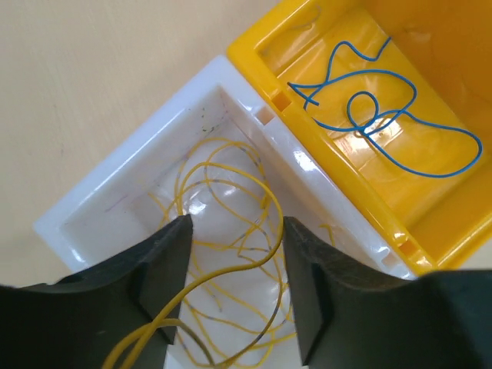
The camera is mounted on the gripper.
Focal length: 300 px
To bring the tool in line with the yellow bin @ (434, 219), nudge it right.
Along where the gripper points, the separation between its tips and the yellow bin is 0.03 m.
